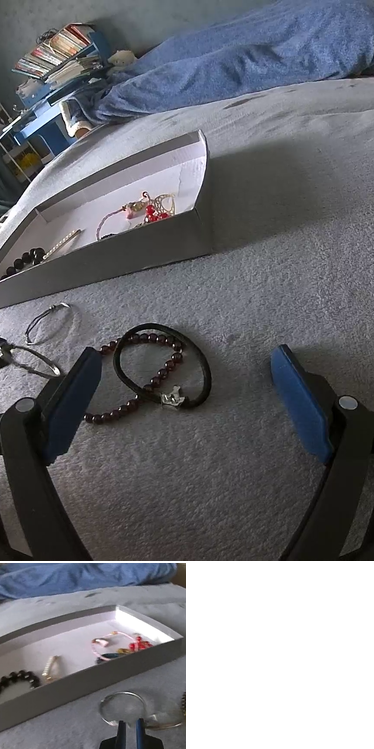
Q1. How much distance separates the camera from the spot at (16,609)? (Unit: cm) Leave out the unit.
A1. 62.7

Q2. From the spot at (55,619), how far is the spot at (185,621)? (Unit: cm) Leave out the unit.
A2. 31.2

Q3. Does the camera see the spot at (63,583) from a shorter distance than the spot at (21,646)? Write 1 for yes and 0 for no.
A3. 0

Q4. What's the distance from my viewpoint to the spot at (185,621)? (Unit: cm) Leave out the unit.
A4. 37.6

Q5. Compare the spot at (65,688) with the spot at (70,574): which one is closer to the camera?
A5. spot at (65,688)

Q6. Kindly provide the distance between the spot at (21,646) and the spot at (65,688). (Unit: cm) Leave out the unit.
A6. 18.9

